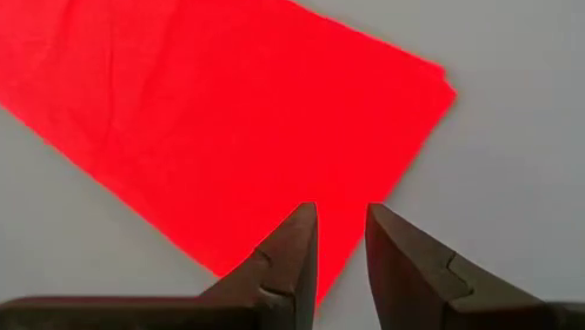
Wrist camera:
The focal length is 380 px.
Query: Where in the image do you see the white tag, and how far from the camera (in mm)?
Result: Not in frame.
